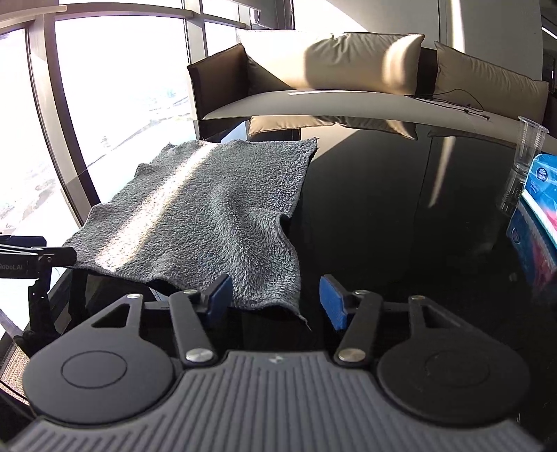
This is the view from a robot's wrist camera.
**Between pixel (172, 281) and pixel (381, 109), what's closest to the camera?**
It looks like pixel (172, 281) is nearer.

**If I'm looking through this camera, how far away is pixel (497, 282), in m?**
The camera is 0.158 m from pixel (497, 282).

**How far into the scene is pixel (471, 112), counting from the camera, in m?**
Depth: 0.809 m.

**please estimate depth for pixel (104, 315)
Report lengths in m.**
Roughly 0.070 m.

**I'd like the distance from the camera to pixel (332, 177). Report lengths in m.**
Around 0.305 m.

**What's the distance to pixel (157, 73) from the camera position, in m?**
Somewhere near 1.582 m.

